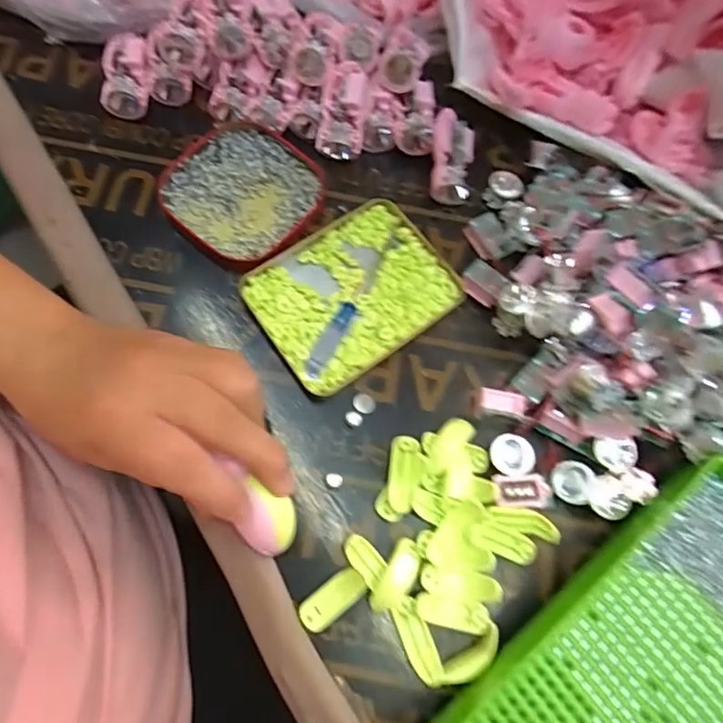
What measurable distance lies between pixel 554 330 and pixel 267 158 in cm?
23.3

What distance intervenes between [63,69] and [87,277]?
19.2cm

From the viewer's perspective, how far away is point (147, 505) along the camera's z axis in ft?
1.284

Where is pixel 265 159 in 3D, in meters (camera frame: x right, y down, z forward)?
(-0.071, -0.148, 0.383)

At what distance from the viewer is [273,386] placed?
34.0 centimetres

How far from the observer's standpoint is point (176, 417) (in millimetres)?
255

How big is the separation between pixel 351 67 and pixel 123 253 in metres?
0.207

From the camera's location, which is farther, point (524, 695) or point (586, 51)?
point (586, 51)

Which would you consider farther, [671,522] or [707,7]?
[707,7]

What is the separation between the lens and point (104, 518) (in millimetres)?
357

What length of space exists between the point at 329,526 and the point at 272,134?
0.278m

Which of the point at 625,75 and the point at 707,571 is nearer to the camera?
the point at 707,571

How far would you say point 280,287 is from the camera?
13.88 inches

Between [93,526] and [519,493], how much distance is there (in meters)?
0.272

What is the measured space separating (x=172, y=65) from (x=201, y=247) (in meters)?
0.145

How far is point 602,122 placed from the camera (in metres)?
0.382

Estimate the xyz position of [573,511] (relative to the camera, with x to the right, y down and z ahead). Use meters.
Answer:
(0.127, 0.090, 0.331)

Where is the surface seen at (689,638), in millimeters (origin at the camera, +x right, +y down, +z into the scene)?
(180, 153, 308)

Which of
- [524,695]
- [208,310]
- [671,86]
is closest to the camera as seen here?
[524,695]

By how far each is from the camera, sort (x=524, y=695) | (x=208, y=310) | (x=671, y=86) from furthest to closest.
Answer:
1. (x=671, y=86)
2. (x=208, y=310)
3. (x=524, y=695)

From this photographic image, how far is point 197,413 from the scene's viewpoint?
0.258 metres

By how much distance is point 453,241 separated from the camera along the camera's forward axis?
38.2 centimetres

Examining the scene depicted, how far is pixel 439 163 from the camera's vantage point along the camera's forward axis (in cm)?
37.4
